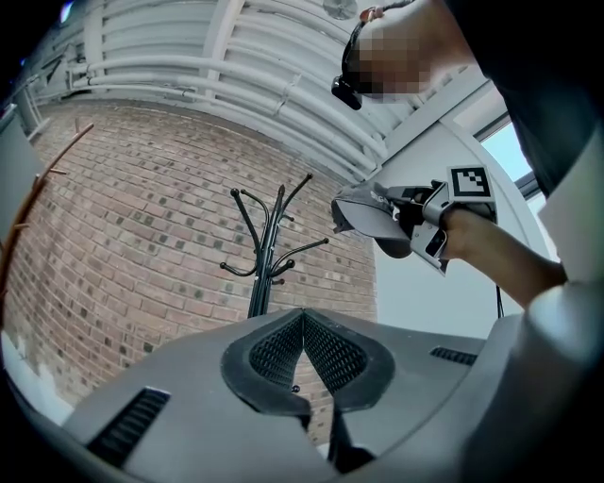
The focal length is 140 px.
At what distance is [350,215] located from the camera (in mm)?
235

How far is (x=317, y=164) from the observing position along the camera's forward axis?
1.266 m

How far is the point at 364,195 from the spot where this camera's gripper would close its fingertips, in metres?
0.225

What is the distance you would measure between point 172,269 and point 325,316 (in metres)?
0.679

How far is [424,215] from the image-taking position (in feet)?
0.549

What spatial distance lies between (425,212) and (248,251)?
674 mm

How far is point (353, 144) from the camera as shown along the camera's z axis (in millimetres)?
1361

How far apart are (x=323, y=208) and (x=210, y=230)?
2.537ft

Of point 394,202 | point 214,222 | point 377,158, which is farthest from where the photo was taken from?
point 377,158

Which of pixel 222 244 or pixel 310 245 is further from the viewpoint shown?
pixel 222 244

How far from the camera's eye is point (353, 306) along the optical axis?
869mm

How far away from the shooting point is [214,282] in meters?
0.551

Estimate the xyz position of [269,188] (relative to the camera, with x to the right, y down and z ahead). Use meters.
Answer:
(-0.196, -0.335, 0.878)

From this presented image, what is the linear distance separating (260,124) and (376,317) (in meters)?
1.848

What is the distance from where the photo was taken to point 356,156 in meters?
1.119

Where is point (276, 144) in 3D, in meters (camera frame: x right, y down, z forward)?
(-0.198, -0.826, 1.093)

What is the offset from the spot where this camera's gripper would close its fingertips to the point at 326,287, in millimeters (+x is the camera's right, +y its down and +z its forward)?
(148, 229, 708)

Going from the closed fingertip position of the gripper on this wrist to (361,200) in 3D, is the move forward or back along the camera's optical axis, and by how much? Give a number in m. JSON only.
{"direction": "forward", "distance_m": 0.133}

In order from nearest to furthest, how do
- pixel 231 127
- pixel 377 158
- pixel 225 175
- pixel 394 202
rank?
pixel 394 202
pixel 225 175
pixel 231 127
pixel 377 158

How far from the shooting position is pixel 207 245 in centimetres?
58.5

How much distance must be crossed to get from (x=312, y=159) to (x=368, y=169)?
0.549 m

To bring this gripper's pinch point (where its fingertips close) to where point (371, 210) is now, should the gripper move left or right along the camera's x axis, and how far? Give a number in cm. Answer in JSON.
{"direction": "right", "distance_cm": 11.7}

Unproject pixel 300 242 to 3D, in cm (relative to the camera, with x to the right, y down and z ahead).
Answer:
(0.4, 1.8, 84.5)

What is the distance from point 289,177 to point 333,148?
0.558 meters

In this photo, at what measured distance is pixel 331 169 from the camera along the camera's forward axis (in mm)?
1360

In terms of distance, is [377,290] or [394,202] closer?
[394,202]

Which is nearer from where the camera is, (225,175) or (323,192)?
(225,175)
